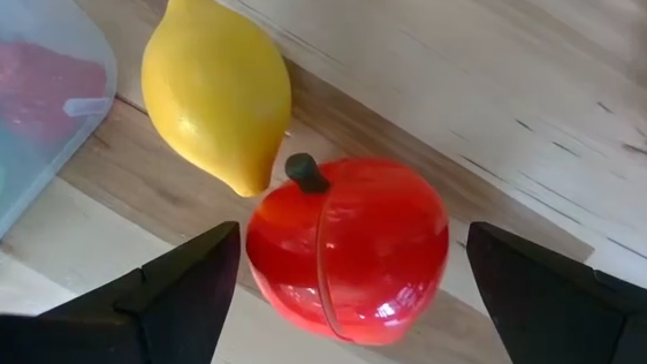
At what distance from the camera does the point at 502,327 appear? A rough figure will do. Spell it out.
Nine centimetres.
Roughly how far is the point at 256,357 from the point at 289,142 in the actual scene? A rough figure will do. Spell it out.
Nine centimetres.
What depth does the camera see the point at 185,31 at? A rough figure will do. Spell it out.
Ten centimetres.
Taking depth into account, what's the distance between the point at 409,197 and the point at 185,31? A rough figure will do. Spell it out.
Seven centimetres.
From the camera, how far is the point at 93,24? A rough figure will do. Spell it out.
Fourteen centimetres.
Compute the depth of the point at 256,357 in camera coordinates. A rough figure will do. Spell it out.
Sixteen centimetres.
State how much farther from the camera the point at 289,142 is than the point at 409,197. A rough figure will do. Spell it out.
Four centimetres.
